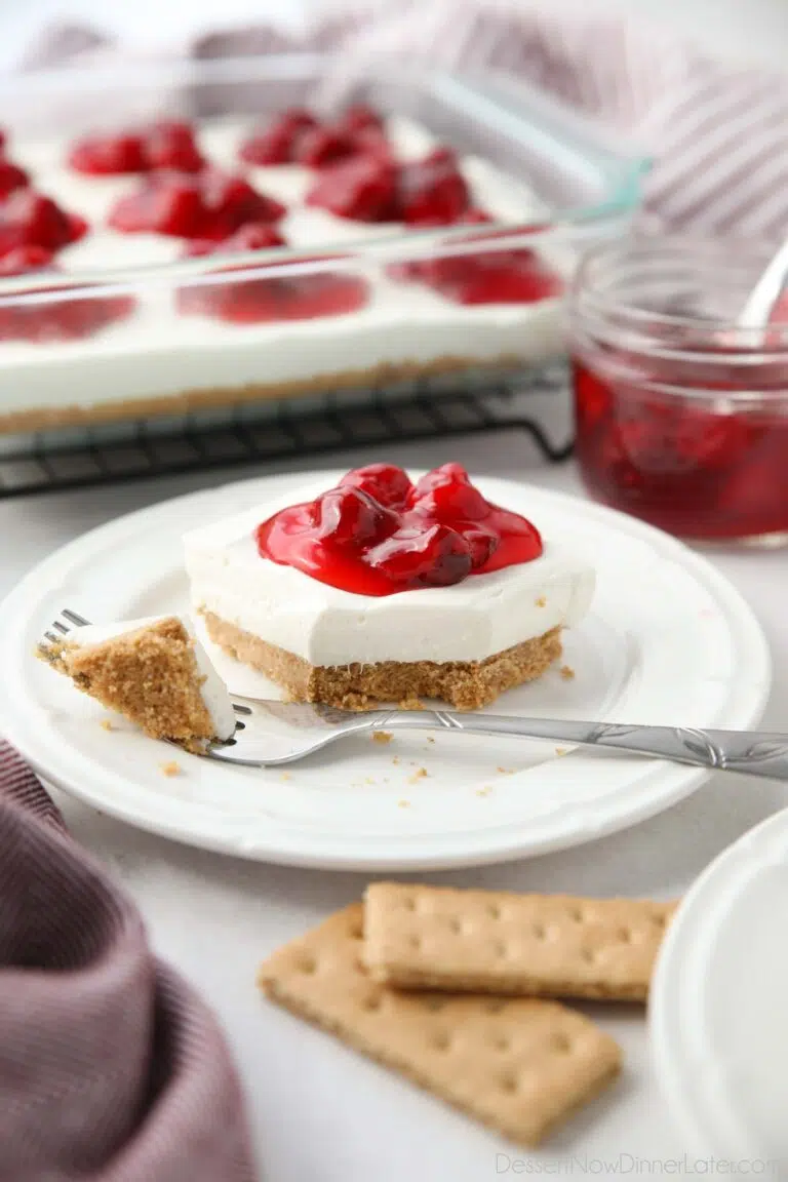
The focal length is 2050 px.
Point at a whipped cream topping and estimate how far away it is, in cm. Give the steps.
Position in the image: (380, 619)
Opposite edges: (192, 583), (582, 615)
Size in pixels = sqrt((582 - 192)^2 + (615 - 583)^2) = 391 px
Actual size: about 8.1 cm
Distance from the camera = focal length * actual size / size in pixels = 2050 * 8.1 / 391 = 42.5 cm
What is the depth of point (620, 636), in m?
0.453
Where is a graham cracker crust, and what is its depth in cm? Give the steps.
Position in the image: (391, 675)
Opposite edges: (210, 636), (540, 675)
Size in pixels = sqrt((540 - 210)^2 + (675 - 636)^2) = 332 px
Actual size: about 7.0 cm
Distance from the camera = focal length * actual size / size in pixels = 2050 * 7.0 / 332 = 43.2 cm
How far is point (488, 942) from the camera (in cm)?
34.9
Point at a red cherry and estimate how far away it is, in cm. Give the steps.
Position in the image: (423, 557)
Opposite edges: (366, 559), (470, 557)
Size in pixels = sqrt((470 - 366)^2 + (559 - 557)^2) = 104 px
Actual size: about 2.1 cm
Distance from the camera = focal length * actual size / size in pixels = 2050 * 2.1 / 104 = 41.4 cm
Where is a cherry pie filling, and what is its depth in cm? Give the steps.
Position in the image: (397, 532)
Opposite edges: (255, 537), (537, 529)
Size in pixels = sqrt((537 - 255)^2 + (537 - 529)^2) = 282 px
Actual size: about 5.9 cm
Distance from the camera = focal length * actual size / size in pixels = 2050 * 5.9 / 282 = 42.9 cm
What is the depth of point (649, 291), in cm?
56.4
